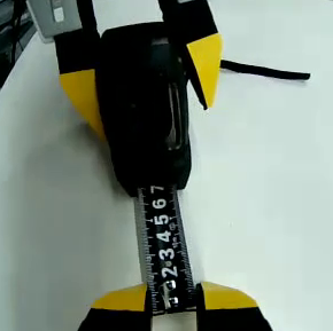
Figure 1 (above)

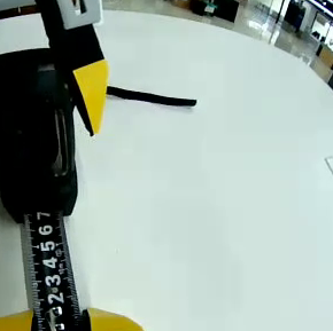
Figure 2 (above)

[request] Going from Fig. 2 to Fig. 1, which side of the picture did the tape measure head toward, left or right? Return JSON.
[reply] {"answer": "right"}
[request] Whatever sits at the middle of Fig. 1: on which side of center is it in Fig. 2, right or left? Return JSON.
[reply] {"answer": "left"}
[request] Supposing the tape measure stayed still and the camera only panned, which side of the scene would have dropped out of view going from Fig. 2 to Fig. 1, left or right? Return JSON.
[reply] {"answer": "right"}
